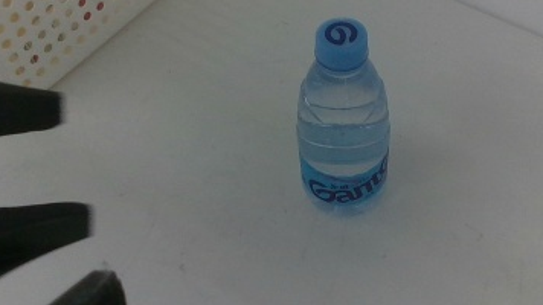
Operator: what depth is the bottle near (343, 138) at
Answer in centimeters. Format: JSON
Robot: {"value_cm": 44.8}
Operator: what depth is the surface at (66, 134) at
Answer in centimeters. Format: JSON
Robot: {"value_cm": 58.3}
Operator: what depth is the surface at (90, 151) at
Answer in centimeters. Format: JSON
Robot: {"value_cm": 57.1}
Operator: what depth is the surface at (258, 101) at
Answer in centimeters. Format: JSON
Robot: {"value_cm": 59.4}
Operator: what depth is the surface at (80, 168) at
Answer in centimeters. Format: JSON
Robot: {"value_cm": 56.1}
Operator: what depth is the surface at (186, 183) at
Answer in centimeters. Format: JSON
Robot: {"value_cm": 54.6}
Operator: how far away is the surface at (440, 185) from the camera in this shot
Answer in centimeters. Format: JSON
Robot: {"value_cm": 53.2}
